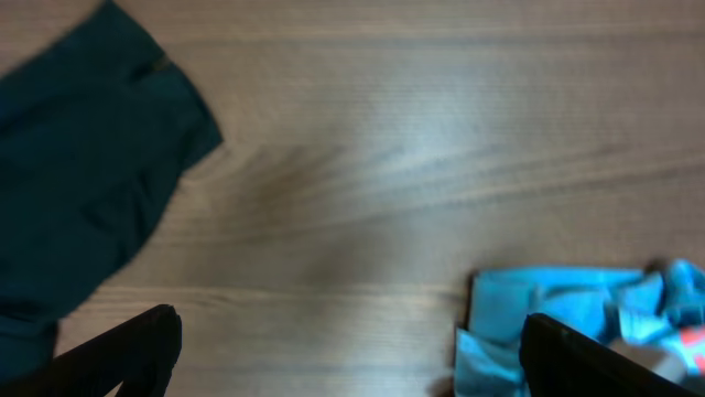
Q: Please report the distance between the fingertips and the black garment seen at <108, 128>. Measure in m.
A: 0.284 meters
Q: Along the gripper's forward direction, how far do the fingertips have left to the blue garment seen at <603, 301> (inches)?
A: 6.0 inches
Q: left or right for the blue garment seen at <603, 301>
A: right
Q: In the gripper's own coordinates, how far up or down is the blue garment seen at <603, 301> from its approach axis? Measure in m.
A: 0.129 meters down
